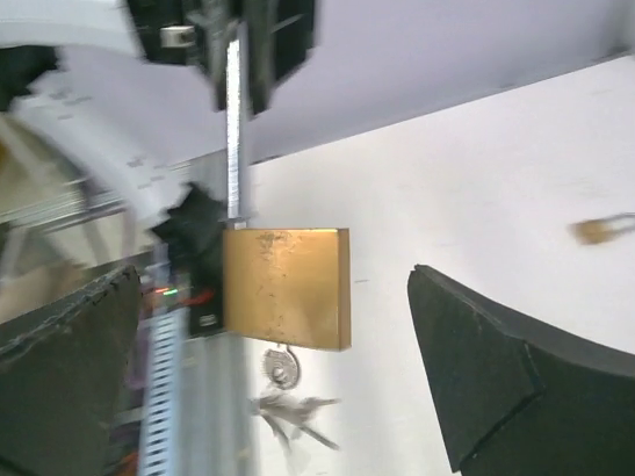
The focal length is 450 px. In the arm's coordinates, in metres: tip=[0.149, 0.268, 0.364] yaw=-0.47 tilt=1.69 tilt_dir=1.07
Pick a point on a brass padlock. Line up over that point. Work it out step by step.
Brass padlock: pixel (287, 276)
Going straight down, the gripper lands at: (294, 317)
Offset right in the image ≈ -0.001 m
Offset up in the image ≈ 0.012 m
Image right, in the arm's axes = (cos(yaw), sin(yaw)) = (cos(-0.47), sin(-0.47)) = (0.892, -0.453)
Image up, in the arm's axes = (-sin(yaw), cos(yaw)) = (0.453, 0.892)
Move = offset right × image right + offset up × image up = -0.001 × (0.892, -0.453) + 0.012 × (0.453, 0.892) = (0.005, 0.011) m
New position = tip + move = (0.149, 0.268) + (0.005, 0.011) = (0.154, 0.279) m
Length of the move = √(0.005² + 0.011²) = 0.012 m
Already lined up (within 0.02 m)? 0.012 < 0.02, so yes
